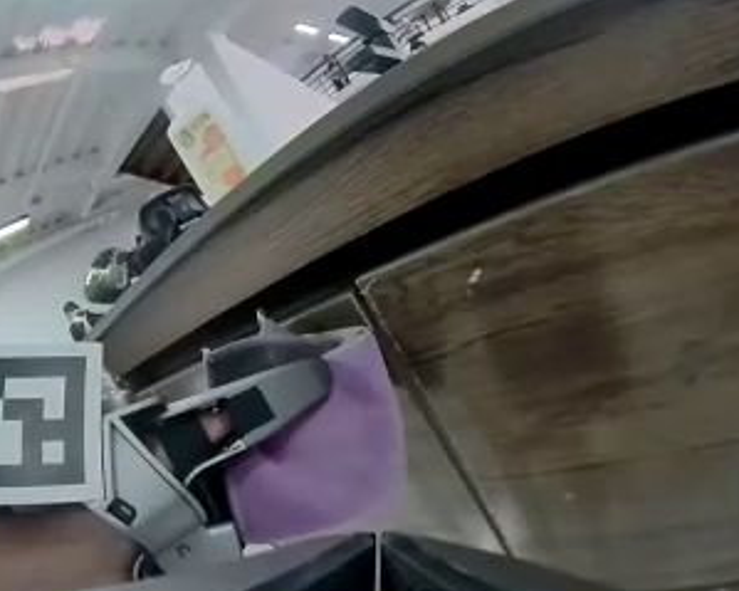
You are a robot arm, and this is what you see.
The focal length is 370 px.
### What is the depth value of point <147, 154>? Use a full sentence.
The estimated depth of point <147, 154> from the camera is 422.2 centimeters.

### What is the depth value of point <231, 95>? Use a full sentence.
The estimated depth of point <231, 95> from the camera is 303.2 centimeters.

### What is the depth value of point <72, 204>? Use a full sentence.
The estimated depth of point <72, 204> from the camera is 406.3 centimeters.

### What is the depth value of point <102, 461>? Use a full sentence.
The estimated depth of point <102, 461> from the camera is 11.9 centimeters.

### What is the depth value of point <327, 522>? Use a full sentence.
The estimated depth of point <327, 522> from the camera is 19.4 centimeters.

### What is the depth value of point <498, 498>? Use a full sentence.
The estimated depth of point <498, 498> from the camera is 29.2 centimeters.

